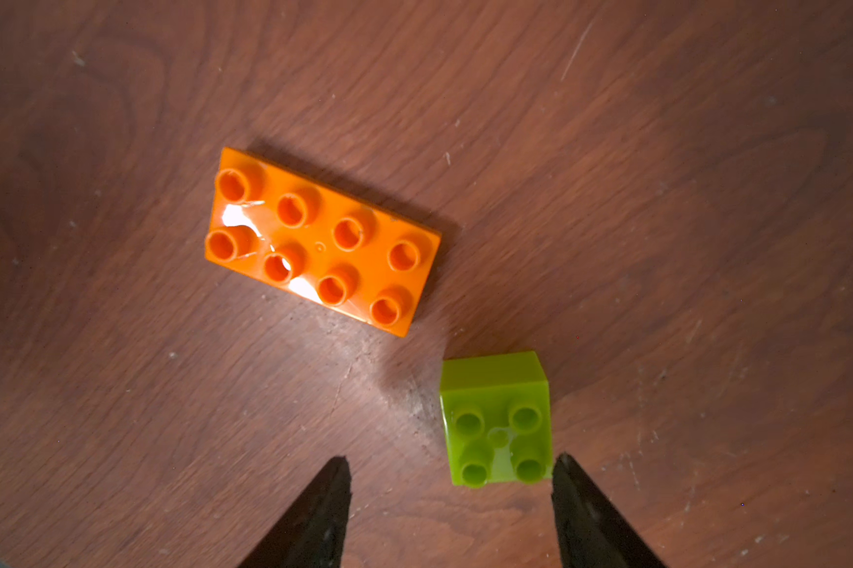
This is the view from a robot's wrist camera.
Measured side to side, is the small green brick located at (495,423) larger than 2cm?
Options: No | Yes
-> Yes
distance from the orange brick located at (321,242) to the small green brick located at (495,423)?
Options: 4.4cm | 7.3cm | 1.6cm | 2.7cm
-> 7.3cm
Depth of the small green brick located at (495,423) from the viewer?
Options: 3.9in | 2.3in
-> 3.9in
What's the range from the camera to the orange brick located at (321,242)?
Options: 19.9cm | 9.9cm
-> 9.9cm
